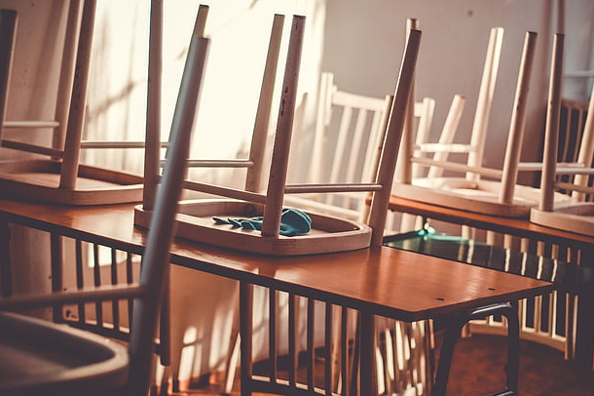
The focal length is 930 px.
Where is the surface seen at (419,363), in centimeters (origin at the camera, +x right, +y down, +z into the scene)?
(40, 54, 303)

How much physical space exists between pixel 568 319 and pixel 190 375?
1.39 m

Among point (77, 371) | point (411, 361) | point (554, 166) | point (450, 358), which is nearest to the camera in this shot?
point (77, 371)

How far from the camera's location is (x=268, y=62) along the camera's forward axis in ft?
6.79

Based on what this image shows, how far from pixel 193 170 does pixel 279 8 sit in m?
0.62

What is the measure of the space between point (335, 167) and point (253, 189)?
1117mm

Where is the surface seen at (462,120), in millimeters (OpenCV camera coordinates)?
(710, -333, 3997)

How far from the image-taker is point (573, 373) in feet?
11.6

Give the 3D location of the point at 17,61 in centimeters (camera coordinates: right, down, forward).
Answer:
(-70, -34, 235)

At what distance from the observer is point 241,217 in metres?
2.03

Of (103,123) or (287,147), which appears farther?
(103,123)

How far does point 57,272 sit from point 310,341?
0.63 metres

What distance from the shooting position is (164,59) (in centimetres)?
273

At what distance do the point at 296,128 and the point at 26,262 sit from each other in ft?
3.53

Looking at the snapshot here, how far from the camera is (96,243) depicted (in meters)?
1.72

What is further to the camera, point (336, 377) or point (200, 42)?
point (336, 377)

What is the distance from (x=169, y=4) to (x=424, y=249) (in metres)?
1.03

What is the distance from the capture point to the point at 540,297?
3.57 metres

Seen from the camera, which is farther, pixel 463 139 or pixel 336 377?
pixel 463 139

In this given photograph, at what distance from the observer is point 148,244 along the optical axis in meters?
1.16

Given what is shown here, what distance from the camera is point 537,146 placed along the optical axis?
458cm

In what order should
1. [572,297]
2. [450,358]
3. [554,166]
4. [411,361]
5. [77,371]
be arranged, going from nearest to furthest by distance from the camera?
[77,371]
[450,358]
[554,166]
[411,361]
[572,297]

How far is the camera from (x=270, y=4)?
3.02 m
